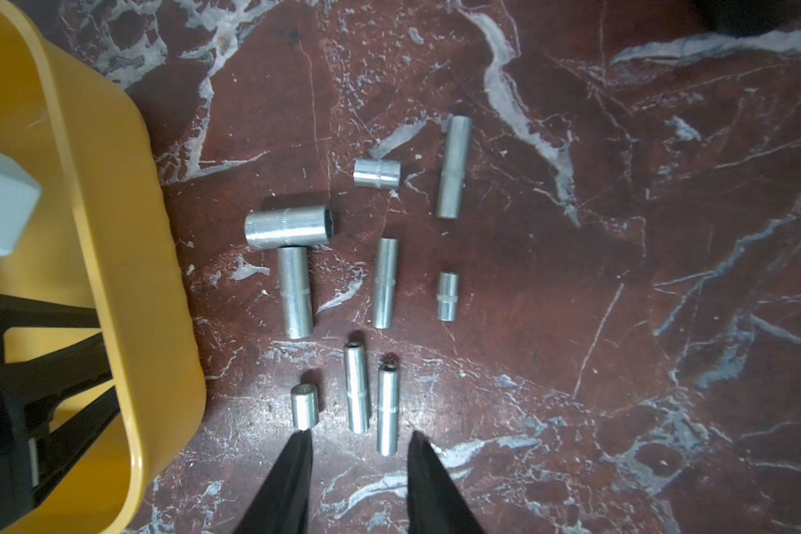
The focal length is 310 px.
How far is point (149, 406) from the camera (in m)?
0.145
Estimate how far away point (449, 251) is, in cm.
17.1
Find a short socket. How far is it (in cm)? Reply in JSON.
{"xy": [377, 173], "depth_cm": 16.1}
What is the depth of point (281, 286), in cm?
17.8
